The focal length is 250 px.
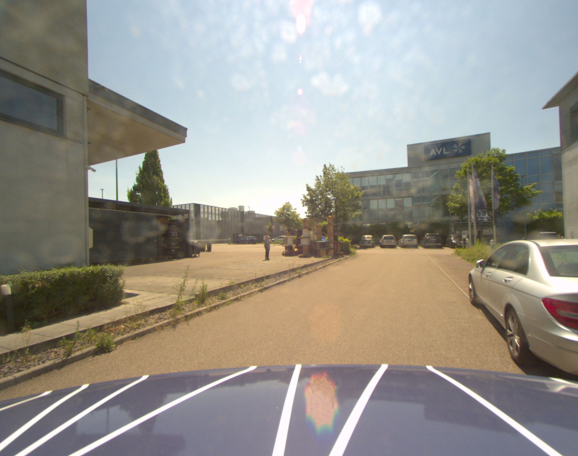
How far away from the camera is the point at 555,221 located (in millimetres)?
26238

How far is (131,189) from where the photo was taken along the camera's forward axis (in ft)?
70.9

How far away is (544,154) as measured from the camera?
3036 centimetres

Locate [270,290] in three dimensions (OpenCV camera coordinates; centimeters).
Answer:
(-57, 197, 802)

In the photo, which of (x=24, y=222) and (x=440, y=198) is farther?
(x=440, y=198)

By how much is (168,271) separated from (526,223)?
118 ft

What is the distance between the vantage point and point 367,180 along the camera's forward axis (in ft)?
128

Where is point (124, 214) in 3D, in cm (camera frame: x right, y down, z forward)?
(-933, -75, 1499)

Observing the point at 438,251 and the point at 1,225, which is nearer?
the point at 1,225

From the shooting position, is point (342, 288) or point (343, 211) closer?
point (342, 288)

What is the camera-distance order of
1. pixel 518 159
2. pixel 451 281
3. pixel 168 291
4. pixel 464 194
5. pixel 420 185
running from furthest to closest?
1. pixel 420 185
2. pixel 518 159
3. pixel 464 194
4. pixel 451 281
5. pixel 168 291

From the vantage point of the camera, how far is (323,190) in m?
32.1

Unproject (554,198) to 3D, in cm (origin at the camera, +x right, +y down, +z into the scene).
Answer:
(3220, -358, 2967)

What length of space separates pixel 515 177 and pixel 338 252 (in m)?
21.9

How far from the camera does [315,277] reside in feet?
35.4

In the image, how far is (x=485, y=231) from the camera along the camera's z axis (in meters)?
36.1

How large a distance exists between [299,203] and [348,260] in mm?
16051

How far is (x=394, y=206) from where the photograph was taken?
37433mm

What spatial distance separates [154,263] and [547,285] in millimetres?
18044

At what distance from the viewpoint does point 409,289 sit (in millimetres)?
7760

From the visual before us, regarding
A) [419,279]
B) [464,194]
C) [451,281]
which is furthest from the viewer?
[464,194]

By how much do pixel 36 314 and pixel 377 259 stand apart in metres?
16.8

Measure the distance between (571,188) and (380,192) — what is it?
2593cm
